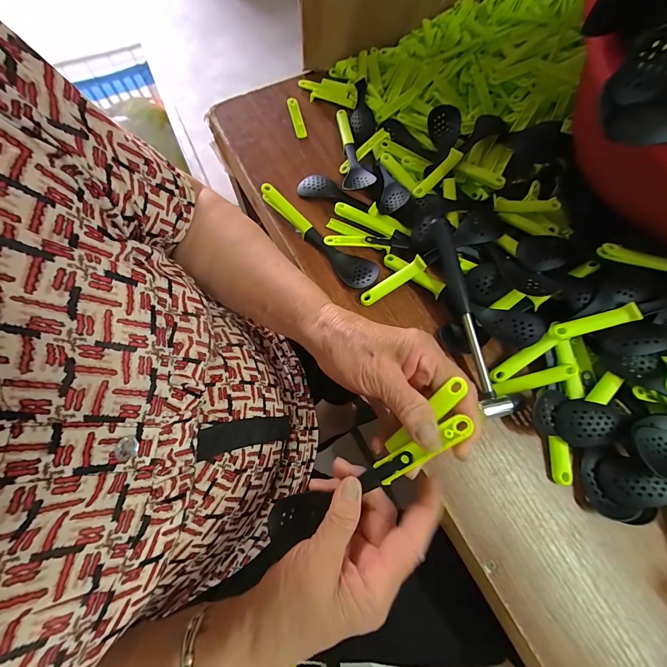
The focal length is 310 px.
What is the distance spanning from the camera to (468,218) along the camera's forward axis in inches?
13.88

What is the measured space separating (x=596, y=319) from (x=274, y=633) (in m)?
0.358

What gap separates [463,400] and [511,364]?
136 mm

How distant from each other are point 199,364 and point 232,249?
11.6 centimetres

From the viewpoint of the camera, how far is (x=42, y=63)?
0.171 metres

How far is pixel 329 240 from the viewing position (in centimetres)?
36.0

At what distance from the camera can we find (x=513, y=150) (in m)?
0.393

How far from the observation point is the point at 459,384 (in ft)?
0.682

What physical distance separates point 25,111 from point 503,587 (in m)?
0.444

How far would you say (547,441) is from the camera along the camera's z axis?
0.964ft

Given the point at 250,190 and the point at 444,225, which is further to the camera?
the point at 250,190

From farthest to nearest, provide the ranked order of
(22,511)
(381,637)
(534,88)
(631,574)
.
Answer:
1. (534,88)
2. (381,637)
3. (631,574)
4. (22,511)

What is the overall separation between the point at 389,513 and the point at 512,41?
58.8 centimetres

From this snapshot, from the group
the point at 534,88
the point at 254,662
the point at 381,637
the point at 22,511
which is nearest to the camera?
the point at 22,511

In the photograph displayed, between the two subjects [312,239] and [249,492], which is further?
[312,239]

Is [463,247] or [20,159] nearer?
[20,159]

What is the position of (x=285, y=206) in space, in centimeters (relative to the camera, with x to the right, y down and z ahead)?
(-5.7, -15.0, 37.0)

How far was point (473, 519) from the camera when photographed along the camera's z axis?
0.906 feet

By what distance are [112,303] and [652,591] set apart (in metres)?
0.463

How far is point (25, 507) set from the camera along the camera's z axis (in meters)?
0.139

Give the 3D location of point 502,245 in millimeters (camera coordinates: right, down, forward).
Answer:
(185, -96, 341)

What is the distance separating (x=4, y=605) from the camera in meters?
0.134

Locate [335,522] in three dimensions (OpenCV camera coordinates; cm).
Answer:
(0.2, 12.7, 20.9)
